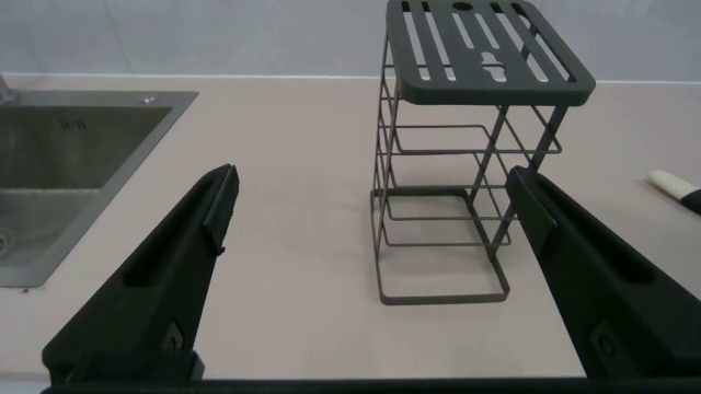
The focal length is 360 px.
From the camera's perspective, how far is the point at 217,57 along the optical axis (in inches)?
26.62

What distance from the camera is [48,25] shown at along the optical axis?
65.0 cm

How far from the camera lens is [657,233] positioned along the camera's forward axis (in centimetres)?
38.6

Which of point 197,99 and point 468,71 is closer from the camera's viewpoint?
point 468,71

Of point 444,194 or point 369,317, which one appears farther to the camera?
point 444,194

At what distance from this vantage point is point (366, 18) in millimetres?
633

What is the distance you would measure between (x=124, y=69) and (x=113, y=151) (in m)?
0.18

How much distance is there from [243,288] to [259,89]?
0.44m

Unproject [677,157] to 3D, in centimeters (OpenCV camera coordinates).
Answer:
(45.6, -7.1, 49.8)

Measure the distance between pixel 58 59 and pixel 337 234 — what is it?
2.288 feet

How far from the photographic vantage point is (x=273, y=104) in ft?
1.98

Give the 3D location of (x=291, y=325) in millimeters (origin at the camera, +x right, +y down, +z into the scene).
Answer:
(-48, 100, 304)

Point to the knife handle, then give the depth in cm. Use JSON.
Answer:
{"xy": [670, 184], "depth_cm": 42.8}

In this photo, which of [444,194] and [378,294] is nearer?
[378,294]

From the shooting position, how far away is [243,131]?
0.54 m

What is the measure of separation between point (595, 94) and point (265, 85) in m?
0.60

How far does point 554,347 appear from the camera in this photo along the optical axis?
291 mm

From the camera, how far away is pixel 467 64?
0.701 ft
